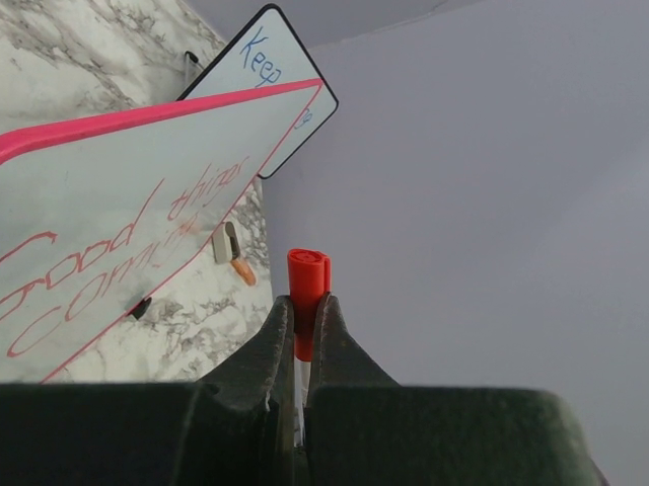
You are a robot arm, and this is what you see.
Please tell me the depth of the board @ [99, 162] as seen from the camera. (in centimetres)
18.2 cm
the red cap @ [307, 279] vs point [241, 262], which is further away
point [241, 262]
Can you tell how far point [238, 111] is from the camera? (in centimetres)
29.5 cm
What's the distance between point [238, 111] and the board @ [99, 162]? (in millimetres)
131 mm
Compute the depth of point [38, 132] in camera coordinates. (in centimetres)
13.7 cm
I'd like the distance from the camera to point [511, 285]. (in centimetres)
77.8 cm
